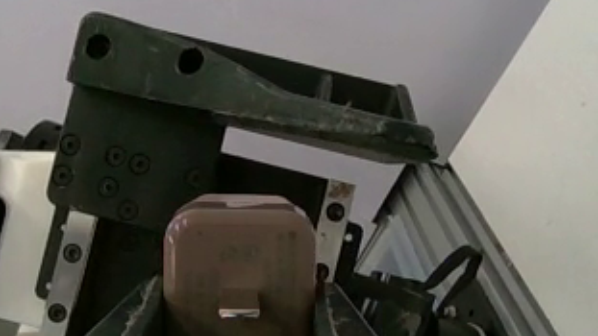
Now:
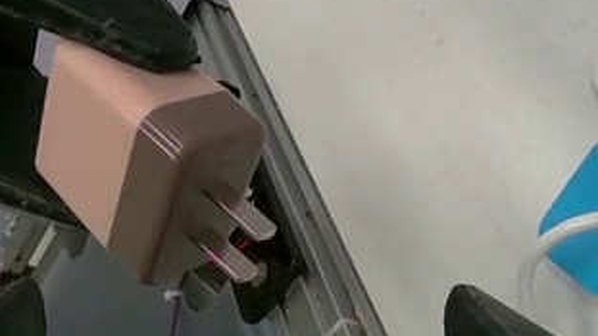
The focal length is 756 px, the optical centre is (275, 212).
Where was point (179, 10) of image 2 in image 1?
[399, 170]
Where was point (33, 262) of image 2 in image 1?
out of view
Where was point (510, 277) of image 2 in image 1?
out of view
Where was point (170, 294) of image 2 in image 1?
out of view
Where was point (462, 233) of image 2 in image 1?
out of view
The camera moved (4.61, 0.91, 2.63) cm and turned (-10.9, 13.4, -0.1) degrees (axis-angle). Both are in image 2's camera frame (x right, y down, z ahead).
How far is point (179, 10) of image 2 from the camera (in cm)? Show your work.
In image 1: (399, 170)
Lens distortion: small
With the camera's turn undone = (399, 170) rotated by (10.9, -13.4, 0.1) degrees = (222, 23)
Parallax in x = 222 - 179 = 43 px
Pixels from centre = 222 - 275 = -53 px
Depth = (focal length * move right - pixels from centre * move ahead) / parallax = (756 * 4.61 - (-53) * 2.63) / 43 = (3485.16 - (-139.39)) / 43 = 3624.55 / 43 = 84.3 cm
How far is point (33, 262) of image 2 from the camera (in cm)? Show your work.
In image 1: out of view, so can't triangulate
Estimated depth ~ 107.7 cm
